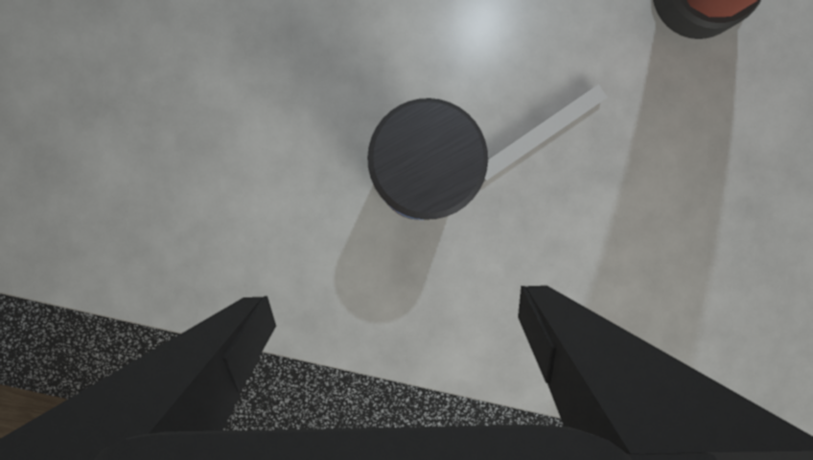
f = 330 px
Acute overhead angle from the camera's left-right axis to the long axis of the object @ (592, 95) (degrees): 34 degrees
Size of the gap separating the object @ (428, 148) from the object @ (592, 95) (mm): 17 mm
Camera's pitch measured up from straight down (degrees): 2 degrees
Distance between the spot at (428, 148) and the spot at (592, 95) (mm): 198 mm
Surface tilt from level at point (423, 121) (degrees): 0 degrees
